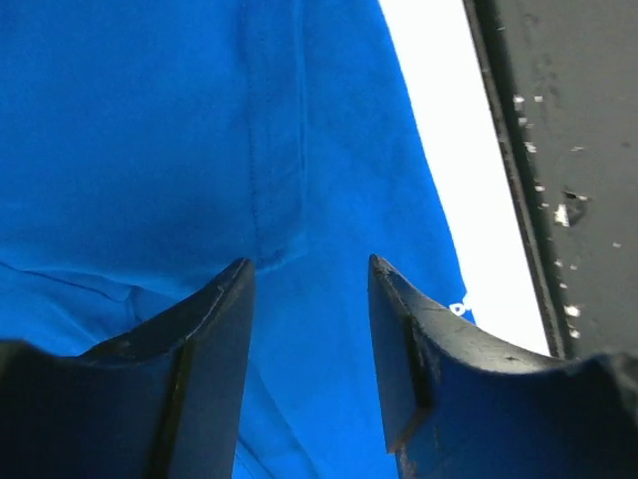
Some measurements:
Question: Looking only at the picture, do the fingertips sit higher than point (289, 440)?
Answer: yes

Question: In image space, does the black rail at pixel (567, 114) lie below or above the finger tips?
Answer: above

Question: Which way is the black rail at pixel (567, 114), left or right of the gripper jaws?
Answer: right

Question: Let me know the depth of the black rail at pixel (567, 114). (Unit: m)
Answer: 0.193

